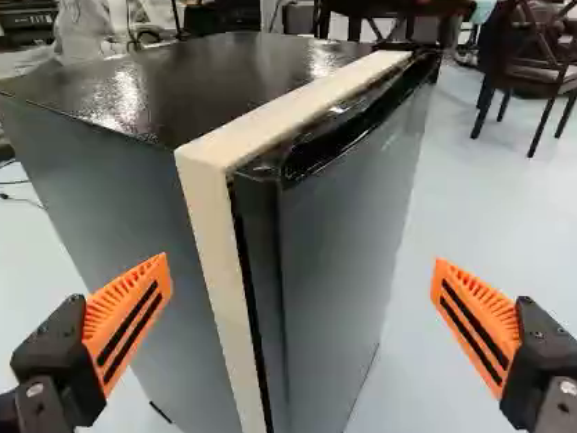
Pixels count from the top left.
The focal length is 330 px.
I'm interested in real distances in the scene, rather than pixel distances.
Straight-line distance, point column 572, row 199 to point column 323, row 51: 166.8 cm.
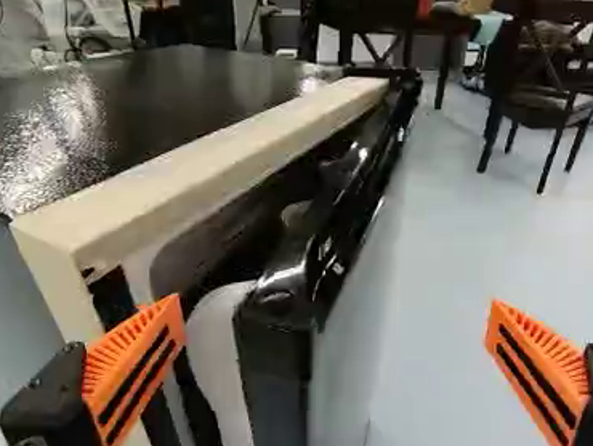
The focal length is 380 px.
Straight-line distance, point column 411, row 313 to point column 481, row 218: 76.9 cm.
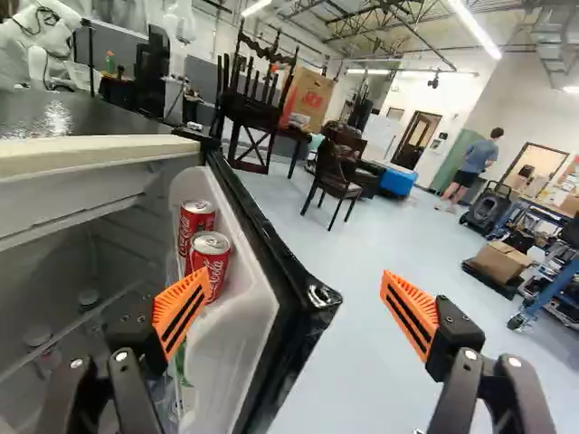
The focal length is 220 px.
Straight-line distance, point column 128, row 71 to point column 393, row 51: 715.5 cm.
